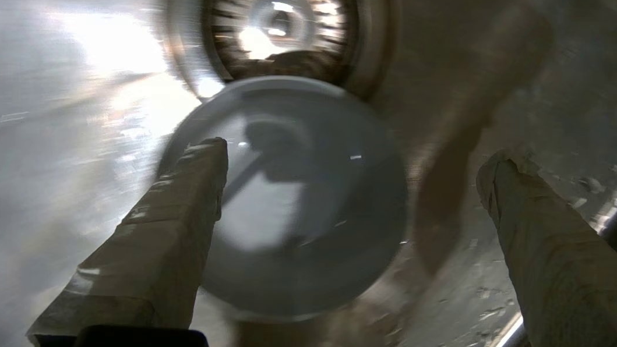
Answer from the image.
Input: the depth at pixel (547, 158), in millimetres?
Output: 246 millimetres
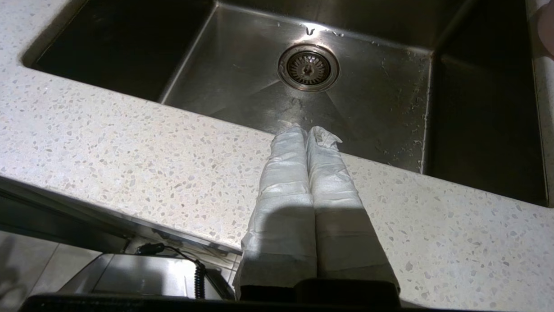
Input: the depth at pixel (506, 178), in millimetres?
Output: 306 millimetres
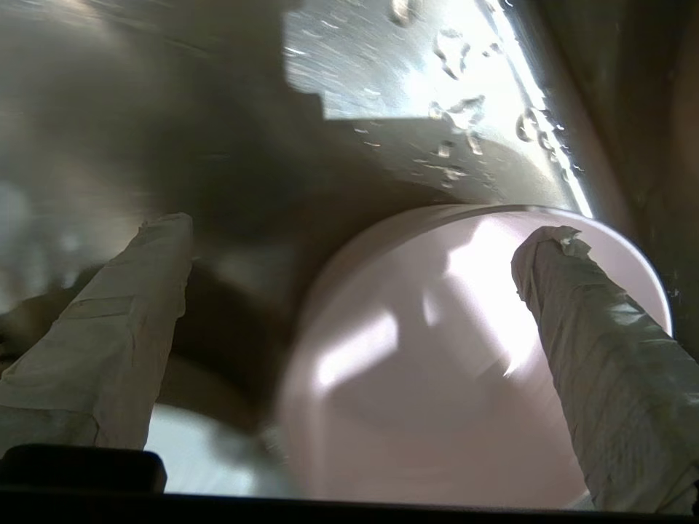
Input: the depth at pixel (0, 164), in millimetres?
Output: 145 millimetres
